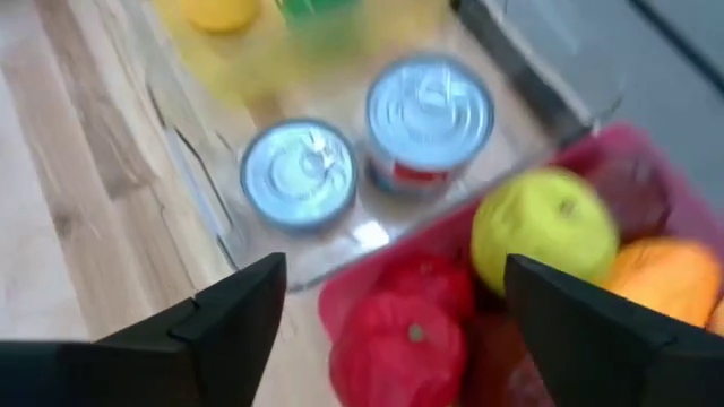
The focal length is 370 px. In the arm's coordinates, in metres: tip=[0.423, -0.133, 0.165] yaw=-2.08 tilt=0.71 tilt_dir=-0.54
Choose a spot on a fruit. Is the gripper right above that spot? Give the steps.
Fruit: pixel (544, 221)
Where the gripper would land: (378, 294)
Offset right in the image ≈ 0.086 m
Offset up in the image ≈ 0.037 m
Image right, in the arm's axes = (cos(yaw), sin(yaw)) = (cos(-2.08), sin(-2.08)) = (-0.487, -0.873)
Image up, in the arm's axes = (-sin(yaw), cos(yaw)) = (0.873, -0.487)
Move = offset right · image right + offset up · image up = 0.086 · (-0.487, -0.873) + 0.037 · (0.873, -0.487) = (-0.010, -0.093) m
Goal = tip + move = (0.423, -0.133) + (-0.010, -0.093) = (0.413, -0.226) m
Length of the move = √((-0.010)² + (-0.093)²) = 0.094 m
Lined up (within 0.02 m)? 0.094 ≥ 0.02, so no
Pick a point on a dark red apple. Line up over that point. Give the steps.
Dark red apple: pixel (627, 180)
Where the gripper would land: (378, 294)
Offset right in the image ≈ 0.165 m
Offset up in the image ≈ 0.077 m
Image right, in the arm's axes = (cos(yaw), sin(yaw)) = (cos(-2.08), sin(-2.08)) = (-0.487, -0.873)
Image up, in the arm's axes = (-sin(yaw), cos(yaw)) = (0.873, -0.487)
Move = offset right · image right + offset up · image up = 0.165 · (-0.487, -0.873) + 0.077 · (0.873, -0.487) = (-0.013, -0.182) m
Goal = tip + move = (0.423, -0.133) + (-0.013, -0.182) = (0.410, -0.315) m
Length of the move = √((-0.013)² + (-0.182)²) = 0.182 m
Lined up already (within 0.02 m)? 0.182 ≥ 0.02, so no
